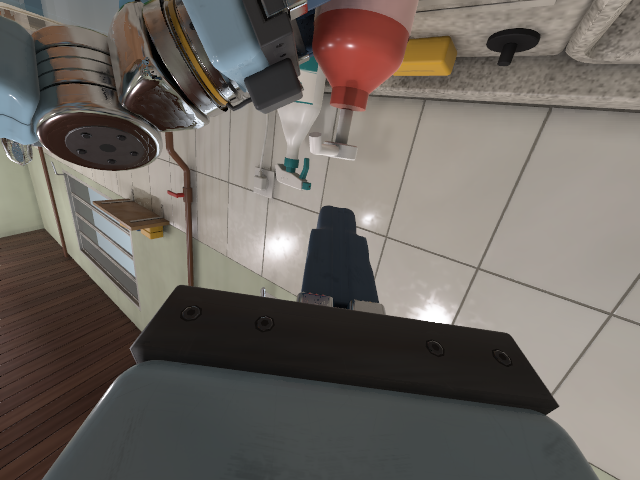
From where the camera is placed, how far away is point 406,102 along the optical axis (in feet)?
1.672

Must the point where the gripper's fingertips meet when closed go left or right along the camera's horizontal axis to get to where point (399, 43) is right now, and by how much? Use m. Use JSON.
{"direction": "right", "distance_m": 0.042}

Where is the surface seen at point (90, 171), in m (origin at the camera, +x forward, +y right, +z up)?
(1.640, -1.535, 0.458)

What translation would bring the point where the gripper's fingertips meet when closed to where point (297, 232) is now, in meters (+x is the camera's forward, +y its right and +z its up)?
(0.601, -0.078, 0.015)

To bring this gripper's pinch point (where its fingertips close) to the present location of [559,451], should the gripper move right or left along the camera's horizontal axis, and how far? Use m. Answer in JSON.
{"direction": "right", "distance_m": 0.037}

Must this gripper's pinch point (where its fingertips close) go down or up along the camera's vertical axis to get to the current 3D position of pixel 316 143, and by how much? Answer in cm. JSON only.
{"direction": "up", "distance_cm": 5.1}

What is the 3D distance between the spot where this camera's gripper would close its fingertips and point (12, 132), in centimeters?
20.9

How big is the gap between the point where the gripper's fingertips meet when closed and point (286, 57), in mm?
118

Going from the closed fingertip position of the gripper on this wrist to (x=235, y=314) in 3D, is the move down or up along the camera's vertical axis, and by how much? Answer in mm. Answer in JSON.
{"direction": "down", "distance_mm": 27}

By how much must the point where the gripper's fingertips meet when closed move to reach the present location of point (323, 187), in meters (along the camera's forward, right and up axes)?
(0.514, 0.001, 0.135)

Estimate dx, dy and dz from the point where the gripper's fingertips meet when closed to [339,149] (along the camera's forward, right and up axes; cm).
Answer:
(3.4, 0.6, 6.1)

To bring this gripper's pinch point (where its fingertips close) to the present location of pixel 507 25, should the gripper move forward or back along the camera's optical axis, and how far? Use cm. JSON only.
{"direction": "forward", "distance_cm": 14.0}

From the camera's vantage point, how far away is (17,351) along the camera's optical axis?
158.6 cm

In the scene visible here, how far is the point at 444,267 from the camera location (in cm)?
54.1

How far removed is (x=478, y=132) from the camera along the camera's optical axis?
1.492ft

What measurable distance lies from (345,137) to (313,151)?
5.2cm

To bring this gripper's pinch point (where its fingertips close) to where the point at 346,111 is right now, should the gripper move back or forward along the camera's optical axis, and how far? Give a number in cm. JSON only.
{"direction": "forward", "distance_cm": 3.2}

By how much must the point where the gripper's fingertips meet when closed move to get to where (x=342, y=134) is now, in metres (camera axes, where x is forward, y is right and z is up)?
(0.038, 0.009, 0.074)
